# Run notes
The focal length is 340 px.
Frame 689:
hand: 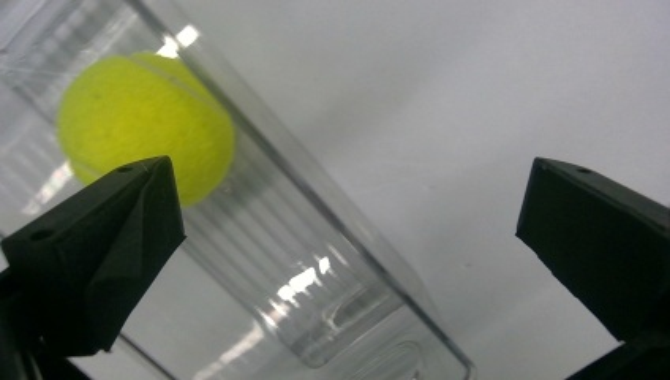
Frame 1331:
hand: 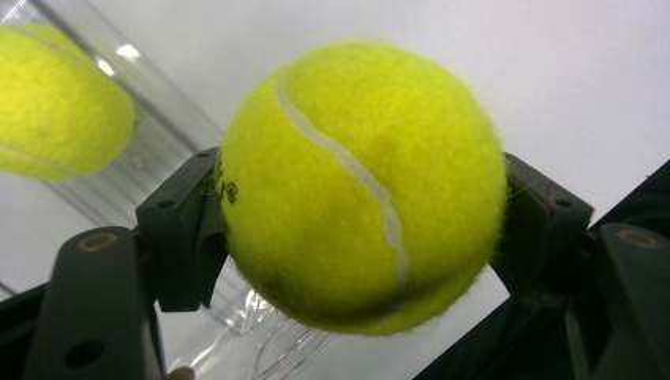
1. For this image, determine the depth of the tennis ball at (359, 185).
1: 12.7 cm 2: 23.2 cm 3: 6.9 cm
3
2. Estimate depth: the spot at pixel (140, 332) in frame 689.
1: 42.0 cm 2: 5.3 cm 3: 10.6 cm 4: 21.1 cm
4
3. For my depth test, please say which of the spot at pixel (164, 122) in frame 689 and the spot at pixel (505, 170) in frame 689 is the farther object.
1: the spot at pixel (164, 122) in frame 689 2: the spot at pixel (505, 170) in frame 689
2
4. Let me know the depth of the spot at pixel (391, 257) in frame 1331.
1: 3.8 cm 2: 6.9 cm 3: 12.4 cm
2
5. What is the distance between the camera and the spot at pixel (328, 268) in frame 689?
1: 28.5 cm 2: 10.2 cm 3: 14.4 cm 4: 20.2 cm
4
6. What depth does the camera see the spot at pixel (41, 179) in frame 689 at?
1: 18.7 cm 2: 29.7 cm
1
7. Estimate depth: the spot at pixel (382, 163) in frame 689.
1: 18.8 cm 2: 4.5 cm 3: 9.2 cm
1
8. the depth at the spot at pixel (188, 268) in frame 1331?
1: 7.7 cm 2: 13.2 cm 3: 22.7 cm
1
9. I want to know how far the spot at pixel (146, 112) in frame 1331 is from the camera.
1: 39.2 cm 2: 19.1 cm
2
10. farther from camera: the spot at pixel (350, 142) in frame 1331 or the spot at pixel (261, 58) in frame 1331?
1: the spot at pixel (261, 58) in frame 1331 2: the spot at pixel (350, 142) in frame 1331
1
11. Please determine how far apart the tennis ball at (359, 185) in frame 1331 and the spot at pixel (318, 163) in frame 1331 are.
1.0 cm
